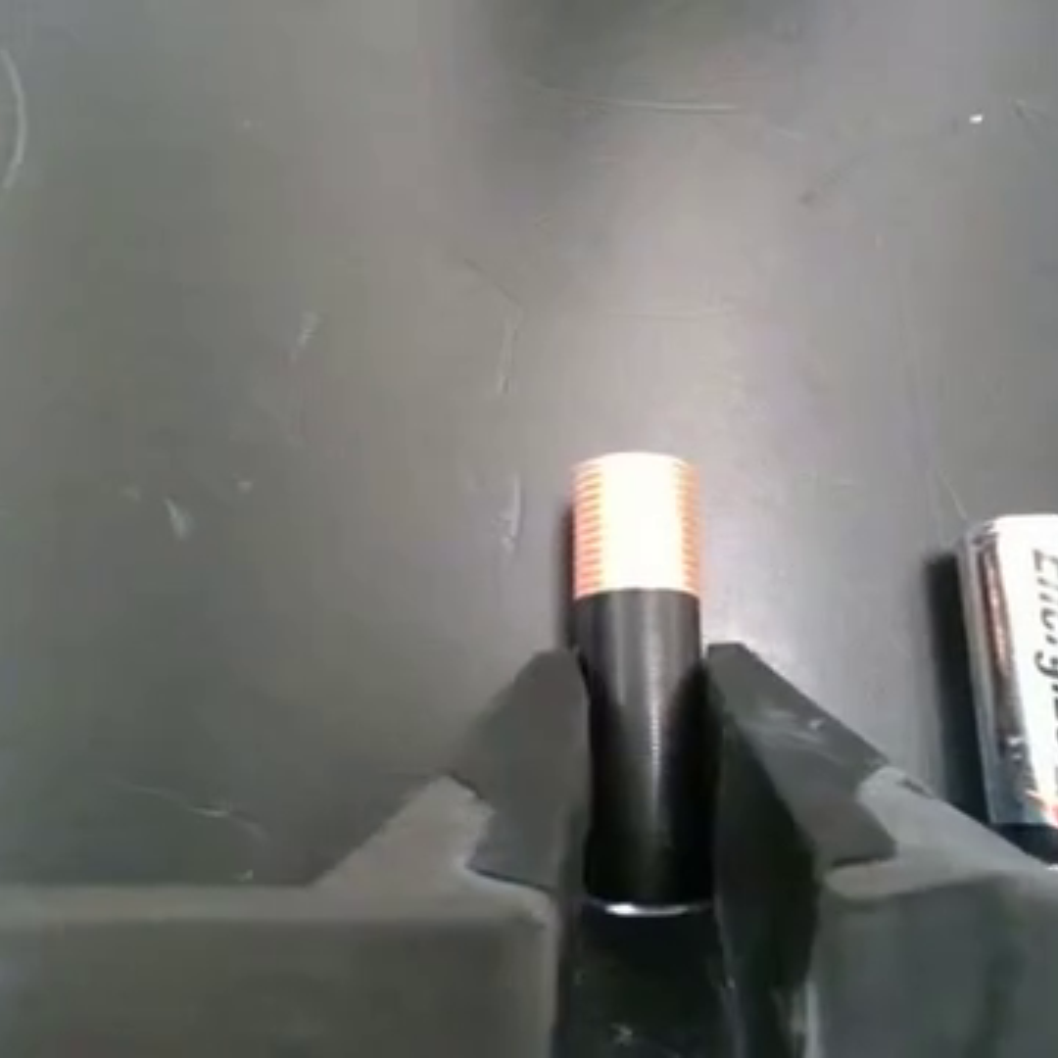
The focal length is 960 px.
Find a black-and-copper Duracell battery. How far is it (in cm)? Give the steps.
Pixel: (633, 495)
Opposite edges: (589, 685), (700, 680)
Size in the image = sqrt((700 - 589)^2 + (685 - 680)^2) = 111 px
True size ≈ 1.0 cm
Depth = focal length * true size / size in the image = 960 * 1.0 / 111 = 8.6 cm
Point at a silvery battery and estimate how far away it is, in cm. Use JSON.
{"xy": [1050, 598], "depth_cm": 8.9}
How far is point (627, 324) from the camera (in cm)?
10.5
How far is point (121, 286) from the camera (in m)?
0.102
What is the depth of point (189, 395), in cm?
9.9
